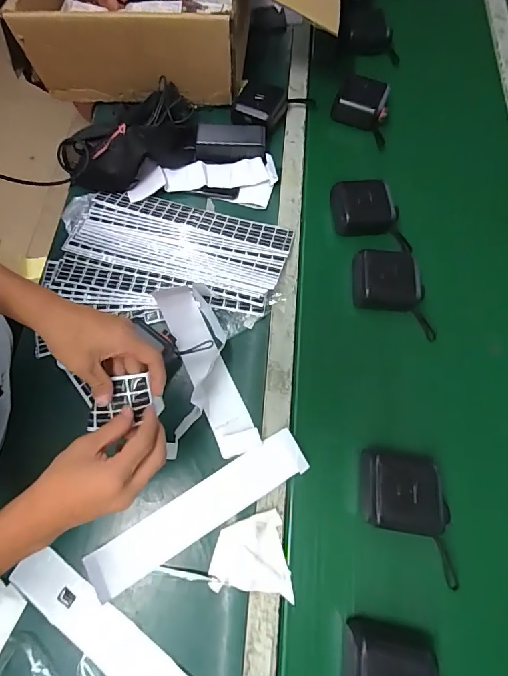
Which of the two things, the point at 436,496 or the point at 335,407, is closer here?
the point at 436,496

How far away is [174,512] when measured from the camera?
1.878 feet

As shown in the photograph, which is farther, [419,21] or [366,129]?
[419,21]

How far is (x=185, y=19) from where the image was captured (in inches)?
21.64

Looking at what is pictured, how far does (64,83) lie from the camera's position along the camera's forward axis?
2.200 ft

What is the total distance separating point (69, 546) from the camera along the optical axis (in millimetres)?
542

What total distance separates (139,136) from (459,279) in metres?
0.627

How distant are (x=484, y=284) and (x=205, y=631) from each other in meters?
0.671

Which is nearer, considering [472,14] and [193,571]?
[193,571]

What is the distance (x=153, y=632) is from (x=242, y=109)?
820 mm

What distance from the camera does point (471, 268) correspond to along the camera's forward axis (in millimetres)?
742

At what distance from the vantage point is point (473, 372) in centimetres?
58.5

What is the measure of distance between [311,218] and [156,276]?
307mm

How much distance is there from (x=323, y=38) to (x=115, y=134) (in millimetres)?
513

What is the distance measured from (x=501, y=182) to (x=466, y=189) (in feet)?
0.180

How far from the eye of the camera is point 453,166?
79.0cm

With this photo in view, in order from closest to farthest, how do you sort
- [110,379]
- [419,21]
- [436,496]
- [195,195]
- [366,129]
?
1. [110,379]
2. [436,496]
3. [195,195]
4. [366,129]
5. [419,21]

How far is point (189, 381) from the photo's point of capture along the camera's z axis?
24.22 inches

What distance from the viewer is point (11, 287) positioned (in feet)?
1.218

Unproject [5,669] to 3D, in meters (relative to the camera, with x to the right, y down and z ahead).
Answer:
(-0.296, 0.379, 0.500)

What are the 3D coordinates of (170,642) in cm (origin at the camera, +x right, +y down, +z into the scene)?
(-10.8, 36.1, 53.8)

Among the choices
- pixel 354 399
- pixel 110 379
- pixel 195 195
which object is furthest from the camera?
pixel 195 195

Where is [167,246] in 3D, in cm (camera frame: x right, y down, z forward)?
(-15.2, -16.3, 65.4)
